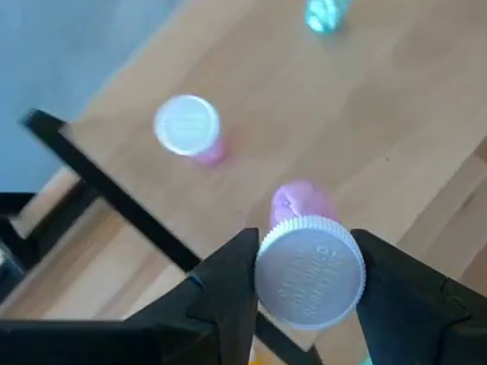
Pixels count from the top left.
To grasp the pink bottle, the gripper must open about 3.0 cm.
